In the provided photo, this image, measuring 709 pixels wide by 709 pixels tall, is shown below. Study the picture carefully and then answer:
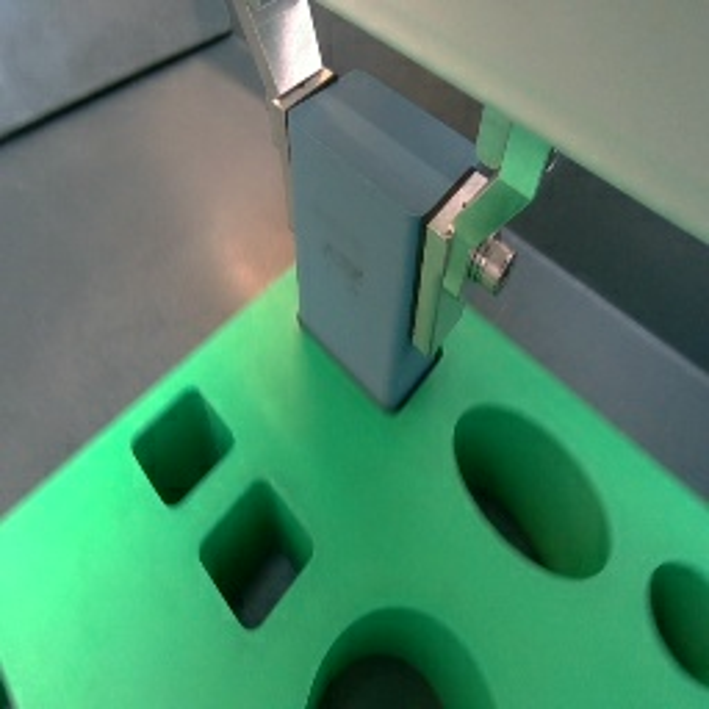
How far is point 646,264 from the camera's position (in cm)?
23.5

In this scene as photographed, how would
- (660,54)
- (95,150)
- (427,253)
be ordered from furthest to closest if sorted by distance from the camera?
(95,150), (427,253), (660,54)

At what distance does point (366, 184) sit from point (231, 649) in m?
0.102

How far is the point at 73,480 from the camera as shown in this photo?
140 mm

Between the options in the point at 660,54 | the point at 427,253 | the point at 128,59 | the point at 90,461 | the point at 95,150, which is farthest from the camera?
the point at 128,59

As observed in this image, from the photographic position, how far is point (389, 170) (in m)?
0.115

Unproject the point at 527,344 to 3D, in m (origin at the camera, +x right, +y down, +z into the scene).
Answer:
(0.101, -0.004, 0.241)

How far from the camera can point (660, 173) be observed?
0.062 m

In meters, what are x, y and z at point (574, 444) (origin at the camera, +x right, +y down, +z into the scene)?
(0.082, 0.024, 0.154)

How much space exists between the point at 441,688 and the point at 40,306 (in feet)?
0.811

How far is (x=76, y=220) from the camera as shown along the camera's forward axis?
10.78 inches

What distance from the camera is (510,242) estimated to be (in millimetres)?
282

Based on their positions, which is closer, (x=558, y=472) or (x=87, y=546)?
(x=87, y=546)

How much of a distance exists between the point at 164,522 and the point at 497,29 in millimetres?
131

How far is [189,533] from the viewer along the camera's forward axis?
0.437ft

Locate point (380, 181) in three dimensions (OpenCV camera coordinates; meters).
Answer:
(0.009, -0.034, 0.112)

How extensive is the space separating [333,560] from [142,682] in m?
0.056

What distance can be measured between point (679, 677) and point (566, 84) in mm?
128

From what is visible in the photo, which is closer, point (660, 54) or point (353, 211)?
point (660, 54)

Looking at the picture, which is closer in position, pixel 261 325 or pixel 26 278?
pixel 261 325

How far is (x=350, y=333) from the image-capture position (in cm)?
14.9

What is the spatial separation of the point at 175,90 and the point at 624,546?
38.0 cm

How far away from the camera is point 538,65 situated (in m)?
0.067
